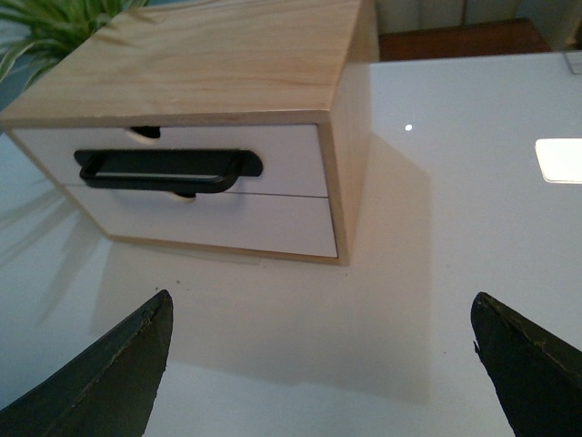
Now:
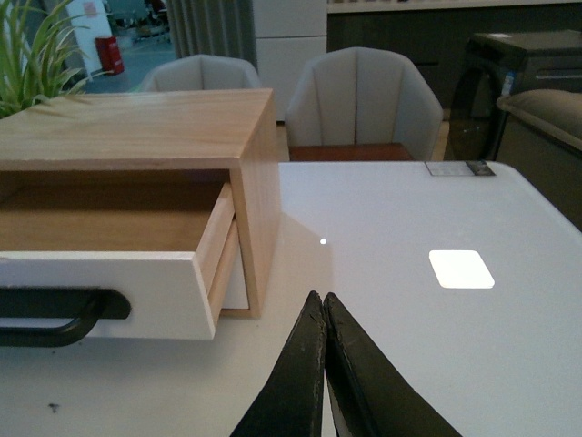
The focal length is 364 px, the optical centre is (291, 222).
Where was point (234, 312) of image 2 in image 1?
[322, 260]
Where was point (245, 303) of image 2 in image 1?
[334, 252]
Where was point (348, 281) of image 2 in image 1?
[449, 224]
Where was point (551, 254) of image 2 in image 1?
out of view
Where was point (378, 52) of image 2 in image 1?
out of view
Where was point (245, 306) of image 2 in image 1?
[334, 255]
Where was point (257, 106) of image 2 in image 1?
[348, 13]
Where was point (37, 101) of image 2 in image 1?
[102, 23]
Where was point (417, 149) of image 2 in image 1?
[552, 25]
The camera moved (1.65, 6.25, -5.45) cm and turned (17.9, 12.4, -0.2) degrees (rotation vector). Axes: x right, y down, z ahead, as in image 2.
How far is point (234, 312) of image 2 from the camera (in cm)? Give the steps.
Same point in image 1: (322, 260)
Lens distortion: small
With the camera's turn undone = (322, 260) rotated by (-17.9, -12.4, 0.2) degrees = (241, 384)
Parallax in y = 384 − 312 = 72 px
Pixels from centre = 384 − 222 = 162 px
Depth = (focal length × move down − pixels from centre × move ahead) / parallax = (364 × 6.25 − 162 × (-5.45)) / 72 = (2275 − (-882.9)) / 72 = 3157.9 / 72 = 43.9 cm
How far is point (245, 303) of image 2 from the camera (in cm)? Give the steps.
Same point in image 1: (334, 252)
Lens distortion: small
With the camera's turn undone = (334, 252) rotated by (-17.9, -12.4, 0.2) degrees = (254, 374)
Parallax in y = 374 − 303 = 71 px
Pixels from centre = 374 − 222 = 152 px
Depth = (focal length × move down − pixels from centre × move ahead) / parallax = (364 × 6.25 − 152 × (-5.45)) / 71 = (2275 − (-828.4)) / 71 = 3103.4 / 71 = 43.7 cm
